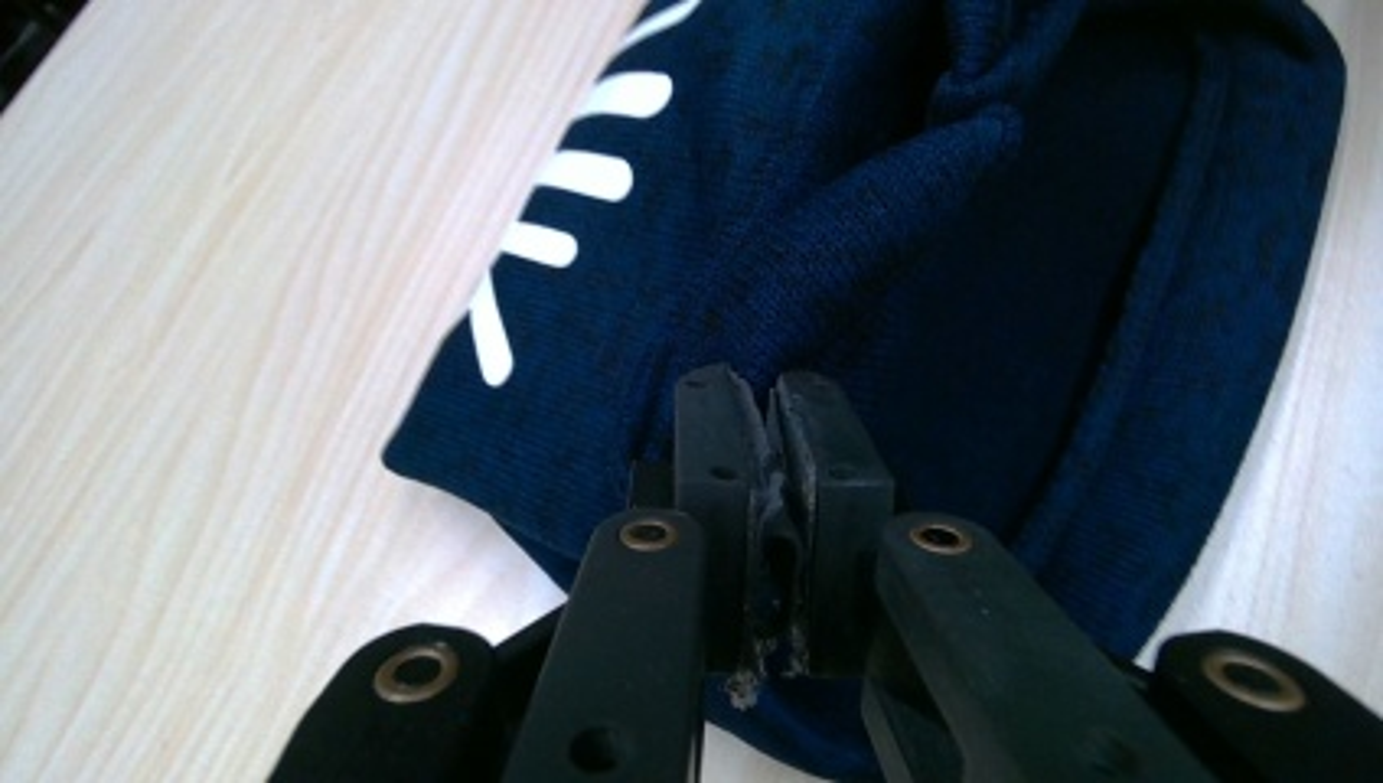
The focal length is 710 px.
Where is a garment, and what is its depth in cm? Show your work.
Pixel: (1058, 305)
Endpoints: (506, 237), (1282, 337)
Apparent size = √((1282 − 506)² + (337 − 237)²) = 782 px
Physical size ≈ 18.6 cm
Distance from the camera = focal length × physical size / apparent size = 710 × 18.6 / 782 = 16.9 cm
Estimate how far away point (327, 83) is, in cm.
28.9
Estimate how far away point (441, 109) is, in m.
0.265
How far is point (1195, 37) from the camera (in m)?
0.189
